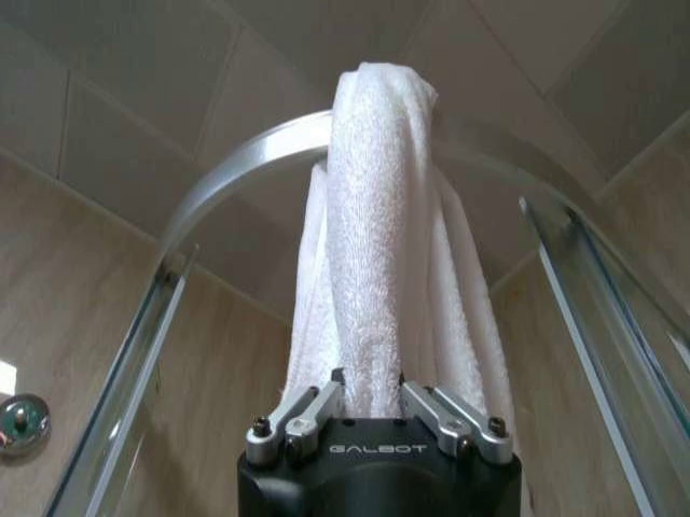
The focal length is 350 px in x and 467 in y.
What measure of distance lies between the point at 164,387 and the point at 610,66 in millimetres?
1119

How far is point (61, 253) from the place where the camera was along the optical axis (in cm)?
80.5

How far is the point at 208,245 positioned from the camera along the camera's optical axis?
93.2 centimetres

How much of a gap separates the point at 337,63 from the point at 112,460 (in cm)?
63.2

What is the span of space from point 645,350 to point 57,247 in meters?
1.081

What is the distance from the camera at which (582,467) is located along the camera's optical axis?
0.764 m

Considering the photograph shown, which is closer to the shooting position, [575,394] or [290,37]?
[290,37]

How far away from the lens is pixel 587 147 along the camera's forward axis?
0.849m

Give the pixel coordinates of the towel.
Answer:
(376, 248)

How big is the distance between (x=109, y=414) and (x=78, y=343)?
1.346 feet

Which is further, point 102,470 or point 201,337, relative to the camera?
point 201,337

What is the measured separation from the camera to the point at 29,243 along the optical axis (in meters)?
0.776

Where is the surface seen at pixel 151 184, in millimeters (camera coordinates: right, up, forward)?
(-479, 140, 860)

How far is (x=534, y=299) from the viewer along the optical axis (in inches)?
39.56

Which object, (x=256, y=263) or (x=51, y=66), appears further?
(x=256, y=263)

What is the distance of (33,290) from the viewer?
0.747 m

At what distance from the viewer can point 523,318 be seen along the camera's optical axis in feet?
3.322

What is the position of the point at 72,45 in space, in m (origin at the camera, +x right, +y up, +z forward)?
(-0.544, 0.320, 0.699)
